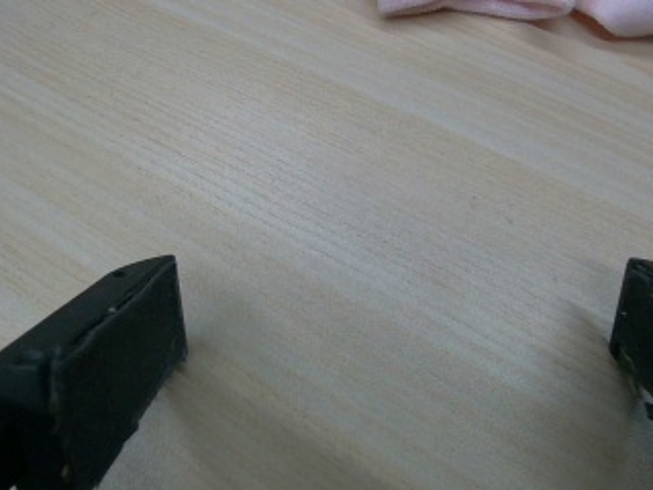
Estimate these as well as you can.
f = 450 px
Please report the distance between the lens and pixel (94, 264). I need it in millimetres.

110 millimetres

For pixel (651, 80) and pixel (482, 344), which is farther from the camera?

pixel (651, 80)

Distance of pixel (403, 372) from the lens, in millimetres?

94 millimetres

I want to know how far pixel (343, 121) is from the camera. I need it in millimetres.

126 millimetres

Is pixel (233, 229) out past 80 millimetres from the camera? Yes or no?

yes

